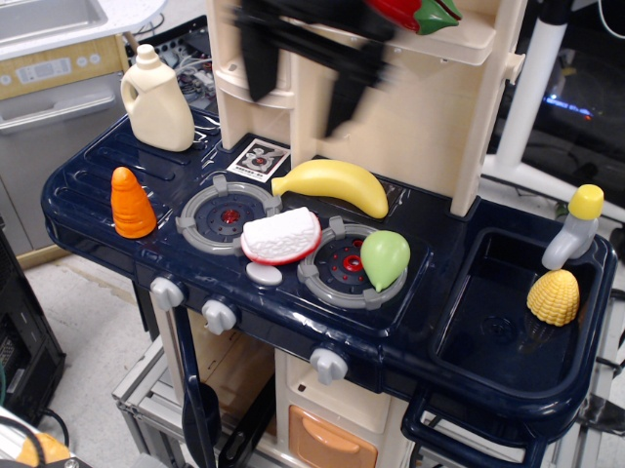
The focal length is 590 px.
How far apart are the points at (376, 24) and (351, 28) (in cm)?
1.3
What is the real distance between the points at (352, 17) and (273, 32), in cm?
4.9
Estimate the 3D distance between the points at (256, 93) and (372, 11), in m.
0.085
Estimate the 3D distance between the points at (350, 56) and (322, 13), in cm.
2.4
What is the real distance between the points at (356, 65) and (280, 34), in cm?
5.4
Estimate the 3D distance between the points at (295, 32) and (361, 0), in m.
0.038
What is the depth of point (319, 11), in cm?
28.5
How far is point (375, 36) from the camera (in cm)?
28.0
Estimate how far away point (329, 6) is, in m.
0.286
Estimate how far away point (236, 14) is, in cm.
31.6
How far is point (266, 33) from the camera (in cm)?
32.2
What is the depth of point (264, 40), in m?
0.326
